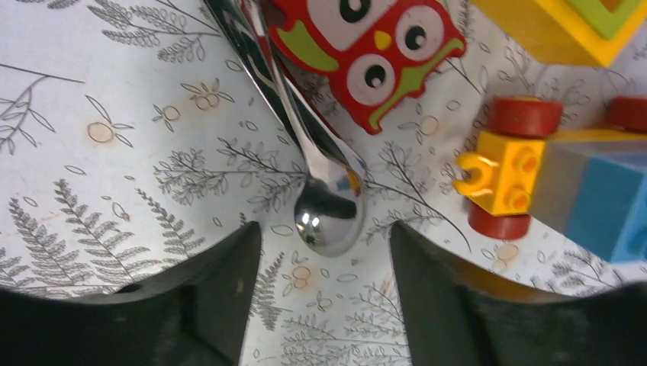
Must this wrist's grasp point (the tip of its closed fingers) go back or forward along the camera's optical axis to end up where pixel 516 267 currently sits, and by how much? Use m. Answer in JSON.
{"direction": "forward", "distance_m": 0.042}

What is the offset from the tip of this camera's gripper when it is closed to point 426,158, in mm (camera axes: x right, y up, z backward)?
(47, 32, -4)

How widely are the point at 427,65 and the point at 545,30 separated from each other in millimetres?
45

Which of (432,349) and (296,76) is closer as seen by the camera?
(432,349)

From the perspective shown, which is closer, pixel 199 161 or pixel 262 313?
pixel 199 161

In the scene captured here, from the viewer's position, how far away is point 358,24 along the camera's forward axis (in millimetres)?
110

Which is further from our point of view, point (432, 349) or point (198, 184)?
point (198, 184)

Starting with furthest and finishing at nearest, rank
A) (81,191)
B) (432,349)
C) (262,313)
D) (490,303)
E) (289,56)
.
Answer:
(262,313) → (81,191) → (289,56) → (432,349) → (490,303)

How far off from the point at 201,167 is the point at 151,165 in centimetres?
1.9

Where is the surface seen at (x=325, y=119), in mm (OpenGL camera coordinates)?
(-1, 28, -138)

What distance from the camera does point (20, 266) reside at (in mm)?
139

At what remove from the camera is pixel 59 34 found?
0.111m

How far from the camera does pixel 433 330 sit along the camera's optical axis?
88 millimetres

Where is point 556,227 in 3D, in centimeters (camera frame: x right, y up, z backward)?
(8.9, -1.6, -12.6)

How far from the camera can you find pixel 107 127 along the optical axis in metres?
0.125

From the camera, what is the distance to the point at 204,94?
0.127m

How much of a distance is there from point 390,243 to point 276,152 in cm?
6.8

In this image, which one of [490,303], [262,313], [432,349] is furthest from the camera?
[262,313]

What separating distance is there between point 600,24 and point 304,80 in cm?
10.3

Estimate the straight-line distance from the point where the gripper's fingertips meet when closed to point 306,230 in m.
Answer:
0.009

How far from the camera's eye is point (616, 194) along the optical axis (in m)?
0.105

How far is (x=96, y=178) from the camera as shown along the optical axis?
131 millimetres

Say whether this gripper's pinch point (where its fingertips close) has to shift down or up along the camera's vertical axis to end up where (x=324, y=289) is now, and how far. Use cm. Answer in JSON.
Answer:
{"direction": "down", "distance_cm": 3.5}

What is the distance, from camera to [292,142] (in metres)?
0.140

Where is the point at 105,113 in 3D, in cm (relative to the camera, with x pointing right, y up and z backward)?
(-8.3, 2.7, -12.3)

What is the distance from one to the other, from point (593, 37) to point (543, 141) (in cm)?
3.8

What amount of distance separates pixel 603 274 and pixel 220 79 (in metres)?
0.251
